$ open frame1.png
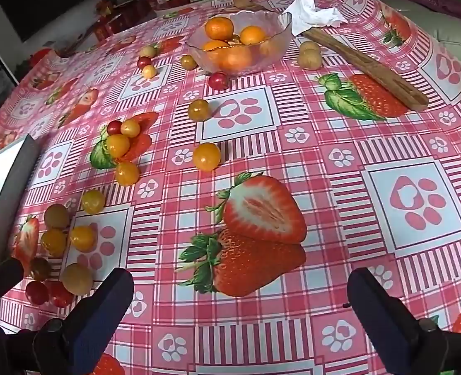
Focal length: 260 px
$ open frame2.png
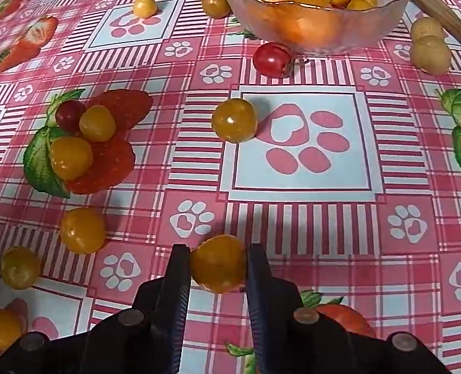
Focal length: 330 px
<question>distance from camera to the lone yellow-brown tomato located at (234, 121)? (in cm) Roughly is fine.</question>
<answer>approximately 15 cm</answer>
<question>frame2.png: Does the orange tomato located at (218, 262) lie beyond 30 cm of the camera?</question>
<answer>no</answer>
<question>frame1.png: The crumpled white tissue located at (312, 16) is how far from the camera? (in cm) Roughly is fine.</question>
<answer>approximately 29 cm</answer>
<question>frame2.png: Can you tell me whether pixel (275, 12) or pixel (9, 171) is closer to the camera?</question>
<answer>pixel (275, 12)</answer>
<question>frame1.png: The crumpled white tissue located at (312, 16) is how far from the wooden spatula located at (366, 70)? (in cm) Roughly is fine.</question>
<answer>approximately 14 cm</answer>
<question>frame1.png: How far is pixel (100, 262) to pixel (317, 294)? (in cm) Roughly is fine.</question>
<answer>approximately 16 cm</answer>
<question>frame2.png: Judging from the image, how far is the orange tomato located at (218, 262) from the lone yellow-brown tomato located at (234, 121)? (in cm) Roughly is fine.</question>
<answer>approximately 7 cm</answer>
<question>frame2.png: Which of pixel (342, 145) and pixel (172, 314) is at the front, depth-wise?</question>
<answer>pixel (172, 314)</answer>
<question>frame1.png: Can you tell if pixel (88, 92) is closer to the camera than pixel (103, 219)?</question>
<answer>no</answer>
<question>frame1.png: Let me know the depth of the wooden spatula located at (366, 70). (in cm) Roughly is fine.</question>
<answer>approximately 22 cm</answer>
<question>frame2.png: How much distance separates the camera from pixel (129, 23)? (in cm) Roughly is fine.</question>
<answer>approximately 24 cm</answer>
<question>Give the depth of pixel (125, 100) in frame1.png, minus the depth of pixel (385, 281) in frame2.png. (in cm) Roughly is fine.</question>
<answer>19 cm</answer>
